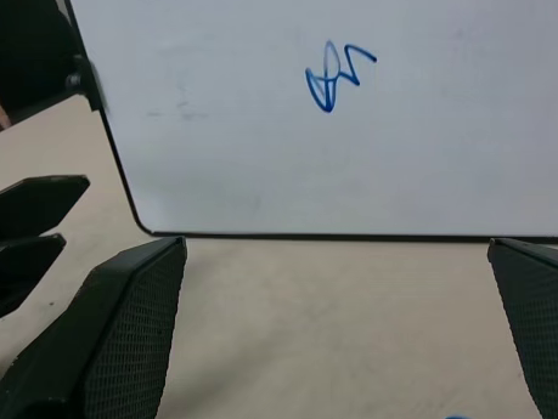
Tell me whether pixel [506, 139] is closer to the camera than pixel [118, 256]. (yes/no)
No
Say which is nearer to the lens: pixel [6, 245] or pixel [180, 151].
Pixel [6, 245]
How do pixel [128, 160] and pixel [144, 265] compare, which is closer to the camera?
Pixel [144, 265]
